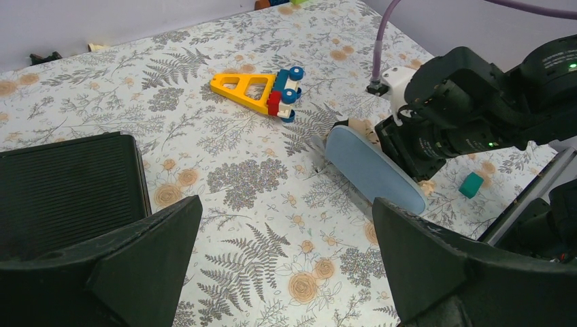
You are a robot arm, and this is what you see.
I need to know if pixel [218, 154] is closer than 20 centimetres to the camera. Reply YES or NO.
NO
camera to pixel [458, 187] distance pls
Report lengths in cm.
53.7 centimetres
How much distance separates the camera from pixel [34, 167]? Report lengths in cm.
36.0 centimetres
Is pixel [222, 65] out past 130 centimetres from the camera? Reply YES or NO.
NO
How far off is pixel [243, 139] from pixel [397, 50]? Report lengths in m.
0.491 metres
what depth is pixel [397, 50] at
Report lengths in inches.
29.3 inches
